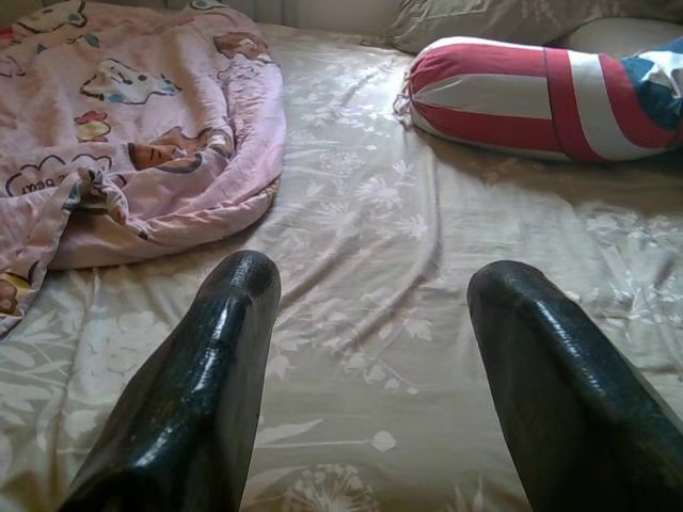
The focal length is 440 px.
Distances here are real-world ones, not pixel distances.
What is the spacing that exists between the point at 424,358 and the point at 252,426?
0.43 m

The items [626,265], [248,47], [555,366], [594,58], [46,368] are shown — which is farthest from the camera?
[248,47]

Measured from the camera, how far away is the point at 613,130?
0.80 meters

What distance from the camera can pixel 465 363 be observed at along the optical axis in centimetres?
49.5

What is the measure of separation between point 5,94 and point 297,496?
84.9 cm

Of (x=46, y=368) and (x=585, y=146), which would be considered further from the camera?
(x=585, y=146)

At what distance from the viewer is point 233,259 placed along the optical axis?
0.10 metres

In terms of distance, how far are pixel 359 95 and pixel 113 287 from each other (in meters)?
0.73

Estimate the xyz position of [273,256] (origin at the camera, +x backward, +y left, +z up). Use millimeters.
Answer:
(-585, 96, -2)

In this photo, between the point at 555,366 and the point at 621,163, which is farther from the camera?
the point at 621,163

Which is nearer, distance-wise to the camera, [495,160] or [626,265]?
[626,265]

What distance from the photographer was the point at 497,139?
2.763 ft

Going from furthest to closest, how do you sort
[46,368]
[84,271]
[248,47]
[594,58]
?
[248,47]
[594,58]
[84,271]
[46,368]

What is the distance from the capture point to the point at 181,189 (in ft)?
2.03

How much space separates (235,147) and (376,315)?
0.38m

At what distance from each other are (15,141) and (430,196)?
0.67 m

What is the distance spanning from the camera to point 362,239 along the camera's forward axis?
63.6cm

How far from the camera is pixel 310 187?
0.72 m

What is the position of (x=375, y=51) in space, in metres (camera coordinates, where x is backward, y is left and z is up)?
(-1.282, -0.092, 0.609)

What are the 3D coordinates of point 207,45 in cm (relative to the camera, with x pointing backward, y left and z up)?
(-101.2, 32.4, 49.7)

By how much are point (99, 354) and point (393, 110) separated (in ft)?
2.56

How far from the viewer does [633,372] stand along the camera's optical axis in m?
0.06

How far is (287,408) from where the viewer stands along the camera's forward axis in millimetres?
431
